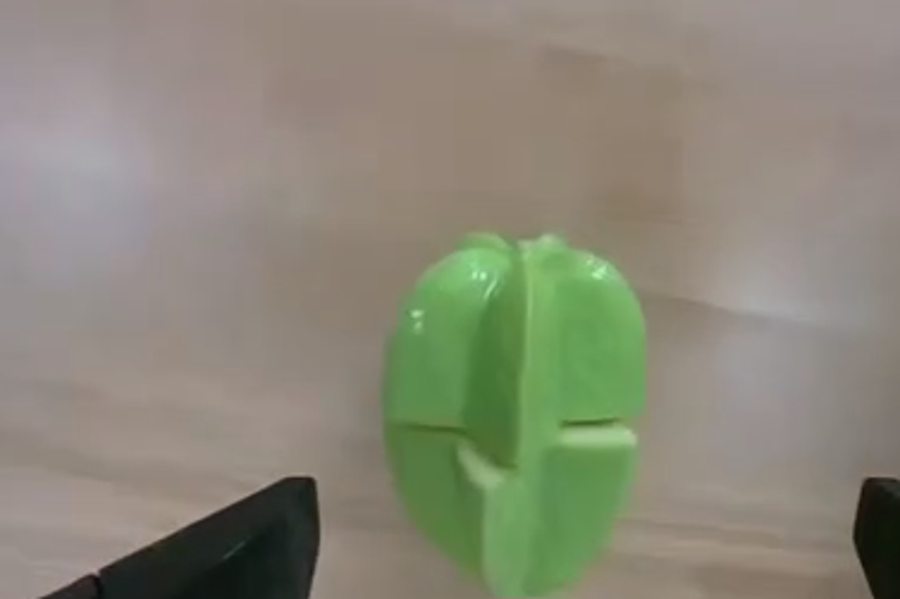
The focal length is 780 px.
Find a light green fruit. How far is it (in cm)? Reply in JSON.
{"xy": [512, 409], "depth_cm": 13.6}
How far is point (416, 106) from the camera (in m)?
0.157
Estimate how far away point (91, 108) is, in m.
0.154
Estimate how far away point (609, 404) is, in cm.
14.1
